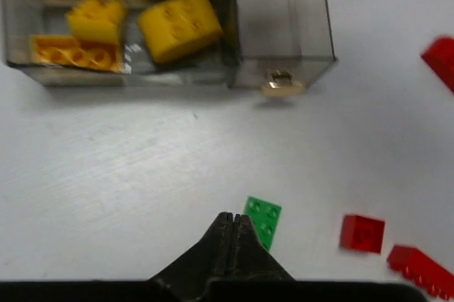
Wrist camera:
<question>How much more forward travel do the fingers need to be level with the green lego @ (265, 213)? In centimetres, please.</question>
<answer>Roughly 9.9 cm ahead of the tips.</answer>
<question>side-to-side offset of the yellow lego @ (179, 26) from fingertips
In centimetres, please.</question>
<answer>Looks like 4.9 cm left.</answer>
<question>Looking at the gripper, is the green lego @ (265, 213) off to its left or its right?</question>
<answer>The green lego @ (265, 213)? right.</answer>
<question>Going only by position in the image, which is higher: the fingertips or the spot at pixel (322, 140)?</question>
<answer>The spot at pixel (322, 140) is higher in the image.</answer>
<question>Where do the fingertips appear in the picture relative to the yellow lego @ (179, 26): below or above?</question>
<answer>In the picture, the fingertips are below the yellow lego @ (179, 26).</answer>
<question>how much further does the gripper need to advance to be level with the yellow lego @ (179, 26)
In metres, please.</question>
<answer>That'd be 0.189 m.</answer>
